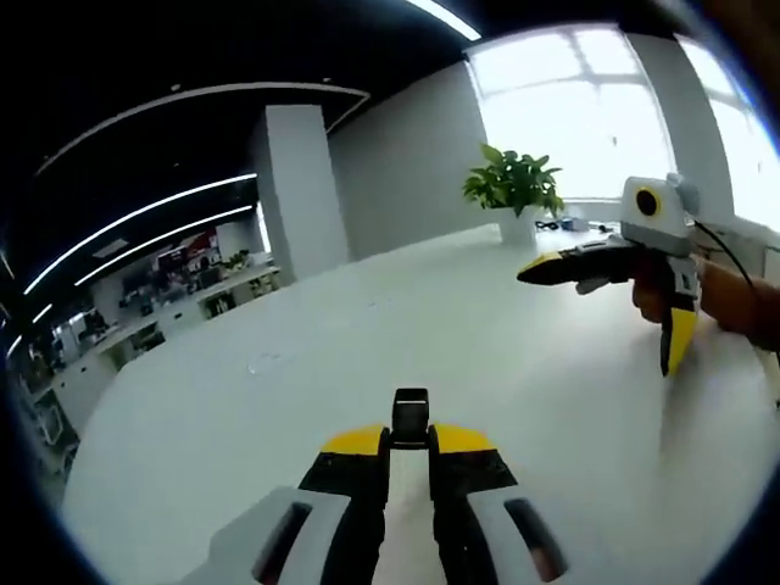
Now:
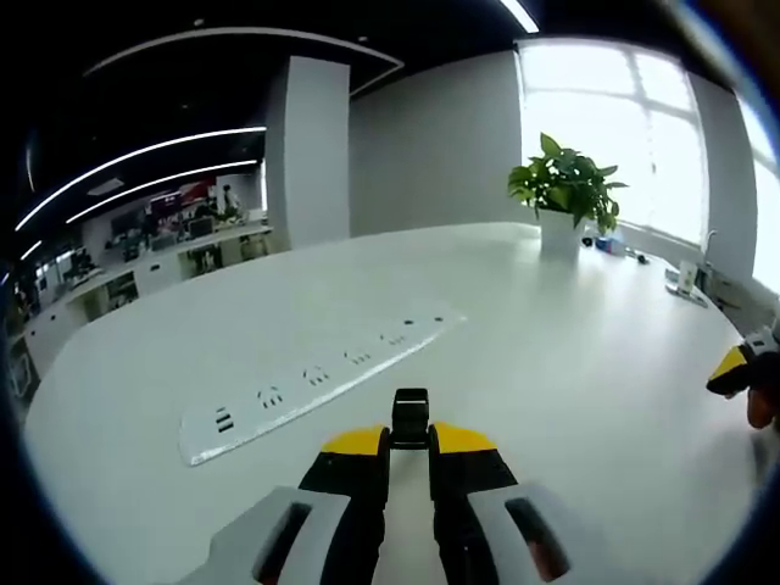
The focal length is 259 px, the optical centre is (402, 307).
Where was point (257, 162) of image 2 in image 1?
[253, 207]
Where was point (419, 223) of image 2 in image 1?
[412, 240]
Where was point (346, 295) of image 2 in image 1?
[341, 299]
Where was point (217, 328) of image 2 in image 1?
[260, 330]
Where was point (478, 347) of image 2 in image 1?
[413, 308]
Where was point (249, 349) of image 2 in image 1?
[284, 333]
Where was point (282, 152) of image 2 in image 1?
[275, 195]
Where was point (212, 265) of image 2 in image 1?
[226, 309]
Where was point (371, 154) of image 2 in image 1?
[356, 183]
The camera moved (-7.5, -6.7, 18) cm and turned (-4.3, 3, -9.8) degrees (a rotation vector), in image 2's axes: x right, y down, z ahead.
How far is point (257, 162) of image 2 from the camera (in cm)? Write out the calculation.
In image 1: (253, 207)
Lens distortion: too large to triangulate
Estimated depth ≈ 420.3 cm
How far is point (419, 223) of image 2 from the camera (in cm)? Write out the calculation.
In image 1: (412, 240)
Lens distortion: small
Corrected for the turn = (412, 240) rotated by (4.3, -3, 9.8) degrees = (412, 221)
Shift in x = 412 − 419 = -7 px, too small to triangulate
Estimated depth ≈ 271.1 cm
